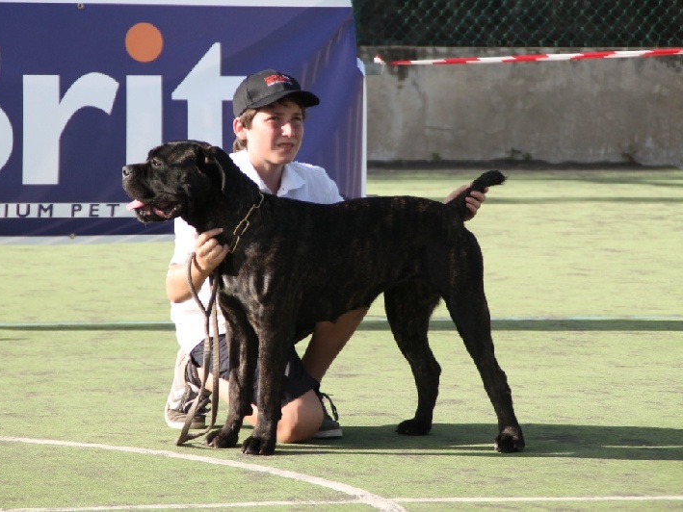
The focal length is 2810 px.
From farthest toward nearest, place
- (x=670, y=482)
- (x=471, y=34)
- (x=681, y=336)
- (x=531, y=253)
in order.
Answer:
1. (x=471, y=34)
2. (x=531, y=253)
3. (x=681, y=336)
4. (x=670, y=482)

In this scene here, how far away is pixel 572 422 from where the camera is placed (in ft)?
36.4

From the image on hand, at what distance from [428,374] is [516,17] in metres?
28.0

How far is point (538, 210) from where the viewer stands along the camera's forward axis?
27.5m

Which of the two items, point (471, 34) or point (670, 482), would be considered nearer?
point (670, 482)

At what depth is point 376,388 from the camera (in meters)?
12.5

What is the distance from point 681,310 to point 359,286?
21.7 feet

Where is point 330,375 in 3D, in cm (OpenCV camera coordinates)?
(-5, 56, 1302)

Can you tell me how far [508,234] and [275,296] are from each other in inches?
554

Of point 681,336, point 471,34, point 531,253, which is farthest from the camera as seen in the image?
point 471,34

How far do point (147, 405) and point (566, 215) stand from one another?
15178mm

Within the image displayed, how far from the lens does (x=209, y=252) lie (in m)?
9.73

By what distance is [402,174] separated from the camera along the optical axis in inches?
1388

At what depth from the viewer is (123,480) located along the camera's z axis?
921 centimetres

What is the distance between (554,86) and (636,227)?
48.0ft

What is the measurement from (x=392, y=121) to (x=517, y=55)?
2.42 metres

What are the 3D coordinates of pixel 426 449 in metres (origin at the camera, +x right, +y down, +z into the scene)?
(0.31, 0.71, 10.24)

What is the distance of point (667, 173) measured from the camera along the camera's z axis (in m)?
36.5

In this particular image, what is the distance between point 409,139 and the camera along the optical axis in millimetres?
39286

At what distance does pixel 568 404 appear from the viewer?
11793 millimetres

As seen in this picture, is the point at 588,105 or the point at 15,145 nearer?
the point at 15,145

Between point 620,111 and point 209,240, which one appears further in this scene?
point 620,111

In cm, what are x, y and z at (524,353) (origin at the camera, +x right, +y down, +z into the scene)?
(91, 49, 1406)
